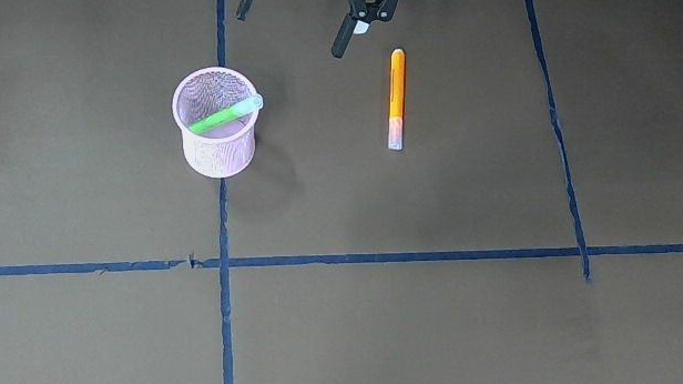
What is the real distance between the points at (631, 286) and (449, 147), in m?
0.251
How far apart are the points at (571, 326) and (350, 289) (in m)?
0.239
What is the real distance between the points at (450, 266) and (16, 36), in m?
0.586
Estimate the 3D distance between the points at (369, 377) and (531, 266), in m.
0.222
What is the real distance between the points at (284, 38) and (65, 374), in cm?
47.0
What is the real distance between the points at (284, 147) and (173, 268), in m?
0.190
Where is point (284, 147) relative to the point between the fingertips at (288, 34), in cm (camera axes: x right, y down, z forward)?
-0.2, 9.2, 21.7
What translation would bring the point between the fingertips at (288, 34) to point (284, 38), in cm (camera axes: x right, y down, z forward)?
-0.1, -4.6, 28.0
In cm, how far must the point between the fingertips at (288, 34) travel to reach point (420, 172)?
29.1
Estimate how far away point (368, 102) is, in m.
0.923
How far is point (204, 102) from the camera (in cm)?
89.3
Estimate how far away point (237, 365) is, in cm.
78.8
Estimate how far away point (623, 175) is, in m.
0.897
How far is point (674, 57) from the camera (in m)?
0.969
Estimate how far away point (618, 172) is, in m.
0.899
